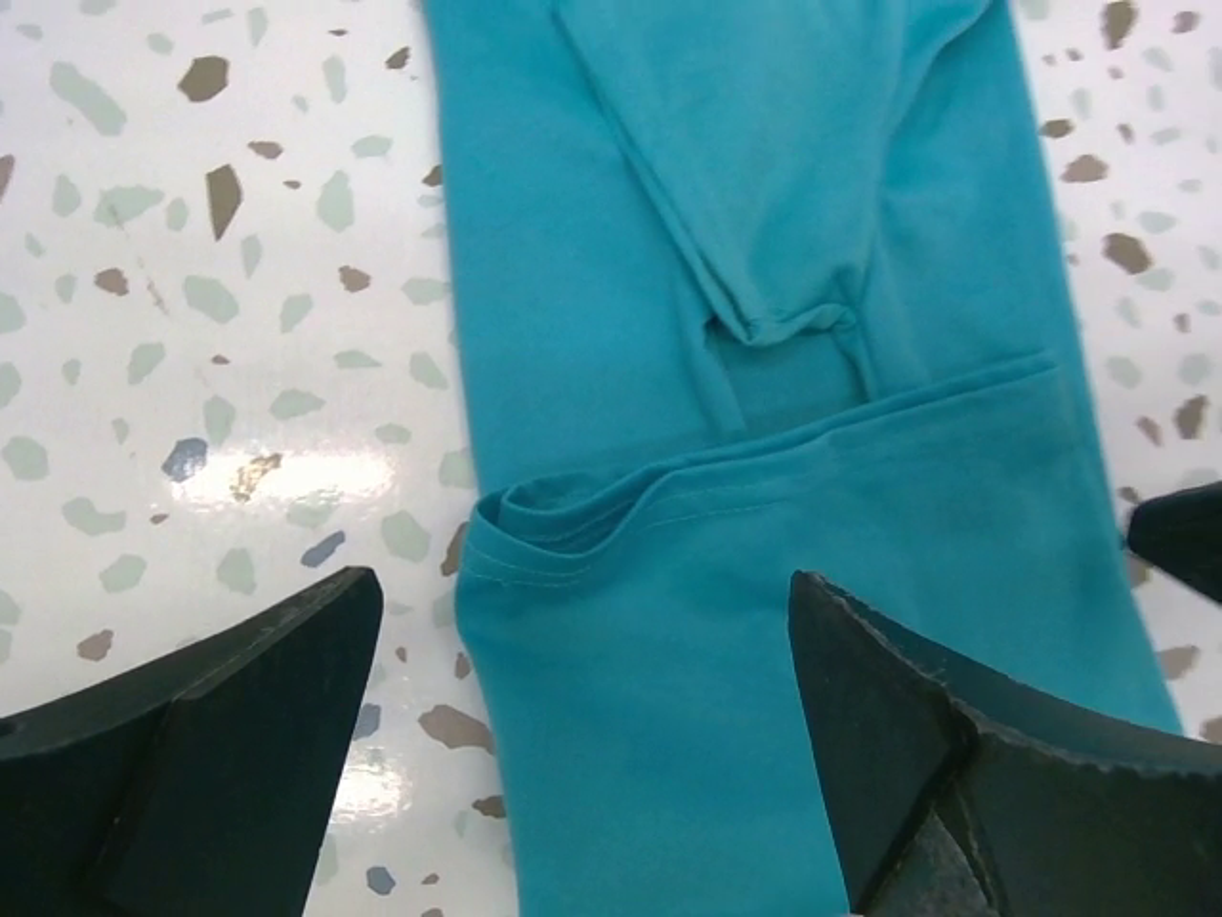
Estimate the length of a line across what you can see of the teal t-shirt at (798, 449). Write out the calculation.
Actual size: about 22.8 cm
Edge pixels: (479, 465), (1097, 436)
Apparent size = sqrt((1097 - 479)^2 + (465 - 436)^2) = 619 px
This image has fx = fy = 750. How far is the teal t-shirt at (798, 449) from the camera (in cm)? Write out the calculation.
Distance from the camera = focal length * actual size / apparent size = 750 * 22.8 / 619 = 27.6 cm
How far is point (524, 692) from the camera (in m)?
0.238
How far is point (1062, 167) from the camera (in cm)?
29.9
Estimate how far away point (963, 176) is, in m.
0.286
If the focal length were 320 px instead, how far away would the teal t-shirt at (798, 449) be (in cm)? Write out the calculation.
Distance from the camera = focal length * actual size / apparent size = 320 * 22.8 / 619 = 11.8 cm
